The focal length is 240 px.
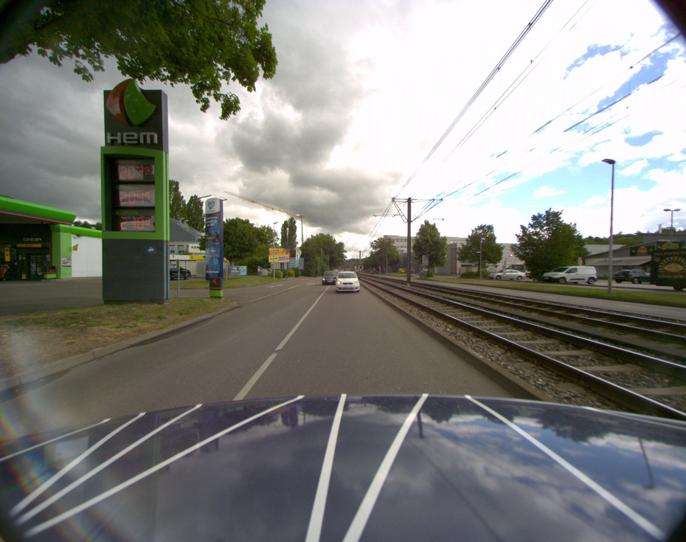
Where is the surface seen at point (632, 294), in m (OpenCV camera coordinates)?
(17.21, 1.25, 14.41)

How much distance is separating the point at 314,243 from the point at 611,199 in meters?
59.9

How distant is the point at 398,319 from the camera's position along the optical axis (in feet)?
26.0

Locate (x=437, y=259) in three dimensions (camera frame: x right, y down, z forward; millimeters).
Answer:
(18649, -2924, 48462)

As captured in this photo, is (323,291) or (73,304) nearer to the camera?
(73,304)

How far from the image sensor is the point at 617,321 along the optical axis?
22.8 feet

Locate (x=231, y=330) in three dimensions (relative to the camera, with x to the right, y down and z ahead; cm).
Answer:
(-327, 166, 701)

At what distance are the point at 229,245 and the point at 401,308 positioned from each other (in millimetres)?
26901

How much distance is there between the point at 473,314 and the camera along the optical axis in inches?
319

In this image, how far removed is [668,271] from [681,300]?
19.2 ft

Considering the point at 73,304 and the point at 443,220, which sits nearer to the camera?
the point at 73,304

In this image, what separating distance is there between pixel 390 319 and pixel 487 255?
37.5 metres

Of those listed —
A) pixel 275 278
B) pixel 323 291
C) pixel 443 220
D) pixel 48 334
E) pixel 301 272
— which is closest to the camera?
pixel 48 334

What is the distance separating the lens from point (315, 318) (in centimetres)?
846

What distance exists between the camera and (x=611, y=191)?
48.0 feet

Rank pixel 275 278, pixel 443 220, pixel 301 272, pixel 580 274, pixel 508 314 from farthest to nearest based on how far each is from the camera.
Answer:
1. pixel 301 272
2. pixel 275 278
3. pixel 580 274
4. pixel 443 220
5. pixel 508 314

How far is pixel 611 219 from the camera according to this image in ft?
48.1

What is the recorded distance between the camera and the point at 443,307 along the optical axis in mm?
9983

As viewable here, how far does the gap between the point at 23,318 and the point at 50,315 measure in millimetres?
872

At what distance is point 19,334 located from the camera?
4.96 metres

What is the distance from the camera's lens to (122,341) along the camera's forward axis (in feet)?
17.6

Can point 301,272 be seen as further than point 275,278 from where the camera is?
Yes

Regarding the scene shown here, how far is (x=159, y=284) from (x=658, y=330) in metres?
14.6
